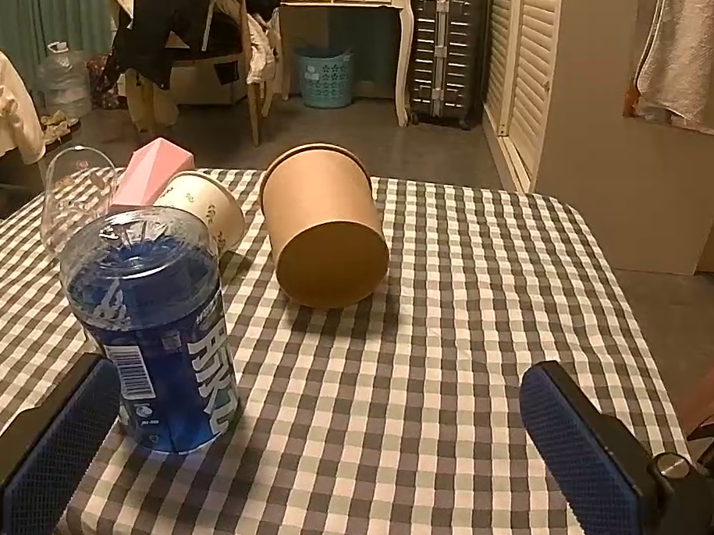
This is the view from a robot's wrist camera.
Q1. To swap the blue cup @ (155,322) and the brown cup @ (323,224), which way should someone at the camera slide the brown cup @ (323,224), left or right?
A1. left

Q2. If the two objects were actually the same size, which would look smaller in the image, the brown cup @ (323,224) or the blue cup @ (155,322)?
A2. the brown cup

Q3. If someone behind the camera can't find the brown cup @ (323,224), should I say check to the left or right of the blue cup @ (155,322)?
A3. right

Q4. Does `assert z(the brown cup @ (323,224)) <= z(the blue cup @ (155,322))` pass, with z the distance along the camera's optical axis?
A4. no

